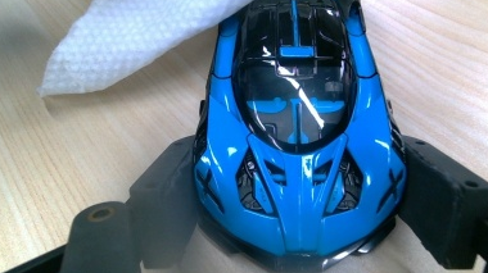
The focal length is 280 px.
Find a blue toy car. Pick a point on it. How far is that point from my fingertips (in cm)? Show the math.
Where the fingertips would meet: pixel (292, 153), depth ≈ 11.2 cm
Blue toy car: pixel (299, 155), depth ≈ 7.6 cm
Forward = object depth − fingertip depth = 7.6 − 11.2 = -3.6 cm
Right of the fingertips ≈ -0.1 cm
Down from the fingertips ≈ -0.1 cm
Total distance = √(forward² + right² + down²) = √((-3.6)² + (-0.1)² + (-0.1)²) = 3.6 cm
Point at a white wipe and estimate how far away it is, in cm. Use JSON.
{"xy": [143, 17], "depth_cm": 12.2}
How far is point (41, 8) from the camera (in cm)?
16.1
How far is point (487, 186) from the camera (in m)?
0.060
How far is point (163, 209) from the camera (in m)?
0.063
